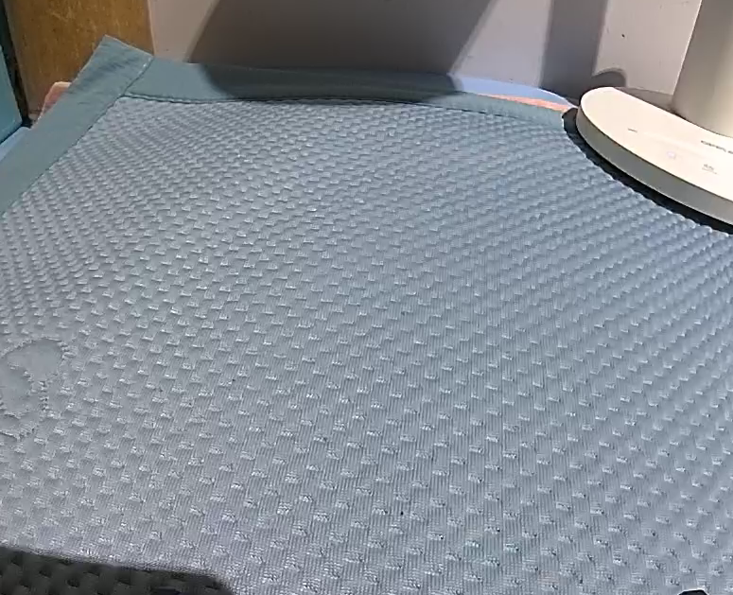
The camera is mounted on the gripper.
What is the depth value of the cork pen holder @ 77,10 in millimetres? Return JSON.
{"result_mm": 289}

What's the depth to the spot at 622,326 in millimetres? Return JSON.
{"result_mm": 175}

How much is the distance from the cork pen holder @ 77,10 to the spot at 718,73 in millimetres? Return JSON.
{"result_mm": 364}

The spot at 509,375 or the spot at 35,127: which one is farther away from the camera? Return JSON.
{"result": "spot at 35,127"}

Which one is deeper in the image, the spot at 556,556 or the spot at 249,211? Return JSON.
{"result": "spot at 249,211"}

